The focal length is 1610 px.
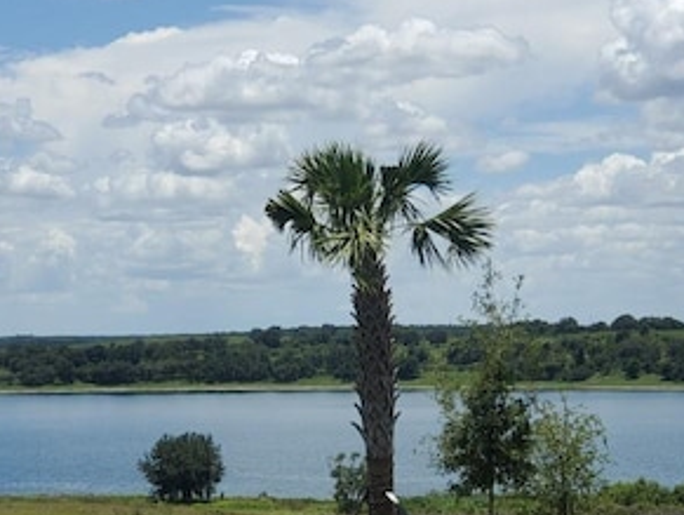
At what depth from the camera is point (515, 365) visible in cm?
2385

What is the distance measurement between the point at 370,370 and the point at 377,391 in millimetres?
467

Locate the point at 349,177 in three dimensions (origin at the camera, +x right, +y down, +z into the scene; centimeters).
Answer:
(14, -153, 3105)

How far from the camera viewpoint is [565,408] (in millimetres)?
38071

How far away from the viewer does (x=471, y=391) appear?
22376mm

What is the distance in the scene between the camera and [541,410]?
36851 mm

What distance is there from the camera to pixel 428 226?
31505 mm

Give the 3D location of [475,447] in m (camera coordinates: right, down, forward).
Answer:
(1.86, 2.65, 22.29)

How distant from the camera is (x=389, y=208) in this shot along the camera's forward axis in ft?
103

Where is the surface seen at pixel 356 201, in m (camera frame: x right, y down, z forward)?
(0.27, -1.08, 30.99)

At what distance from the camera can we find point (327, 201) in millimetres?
31242

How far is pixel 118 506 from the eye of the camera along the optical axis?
2936 inches

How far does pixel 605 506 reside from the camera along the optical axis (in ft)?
141
